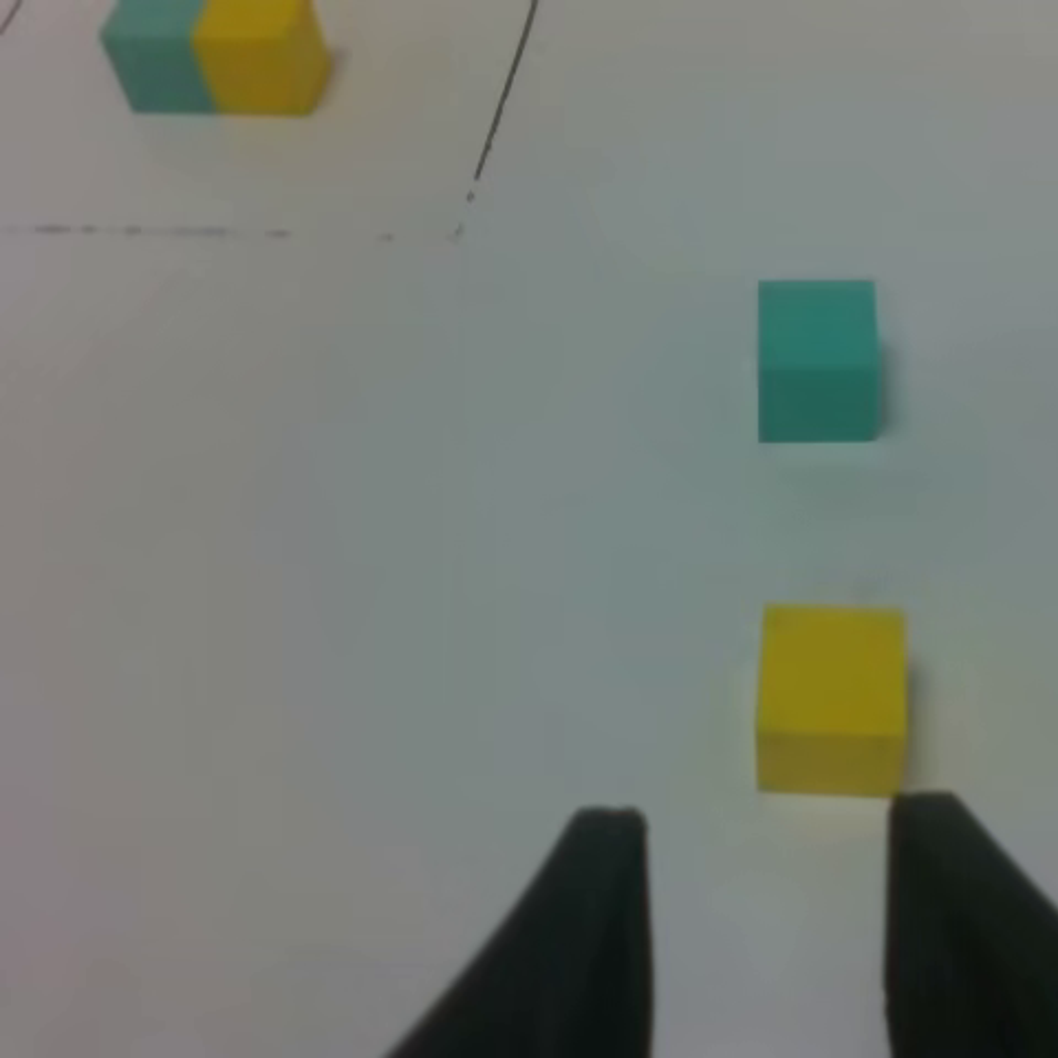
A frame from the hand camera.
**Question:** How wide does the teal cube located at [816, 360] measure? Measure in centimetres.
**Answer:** Probably around 3.8 cm.

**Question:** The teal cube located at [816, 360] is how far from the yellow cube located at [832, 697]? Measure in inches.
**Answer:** I'd say 4.7 in.

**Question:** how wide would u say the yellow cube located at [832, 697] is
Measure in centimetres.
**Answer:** roughly 3.9 cm

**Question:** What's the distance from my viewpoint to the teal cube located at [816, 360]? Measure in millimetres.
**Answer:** It's roughly 412 mm from the lens.

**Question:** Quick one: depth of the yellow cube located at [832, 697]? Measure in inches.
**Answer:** 13.5 in, roughly.

